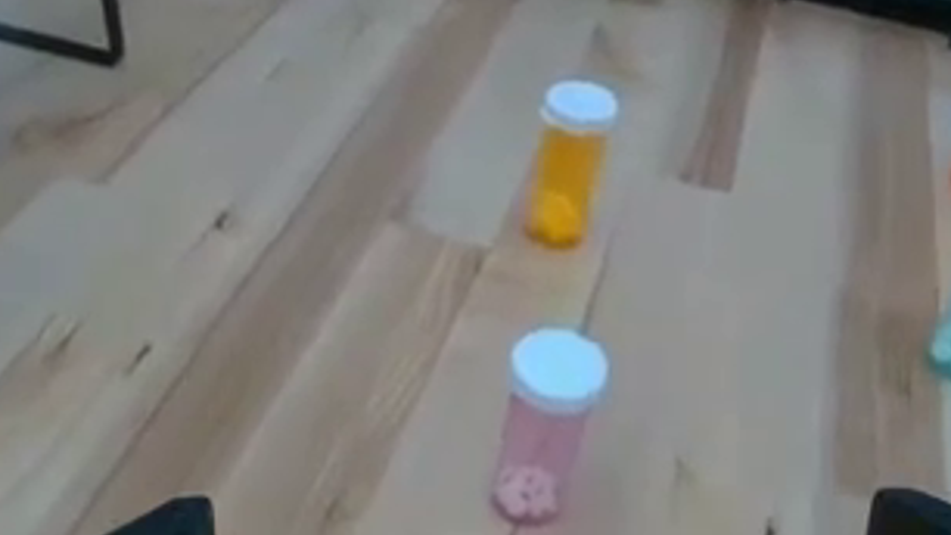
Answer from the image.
For my lab report, what is the width of the pink medicine bottle at (557,368) (mm)?
Probably around 21 millimetres.
The small orange bottle at (579,107) or the pink medicine bottle at (557,368): which one is farther away from the camera?
The more distant is the small orange bottle.
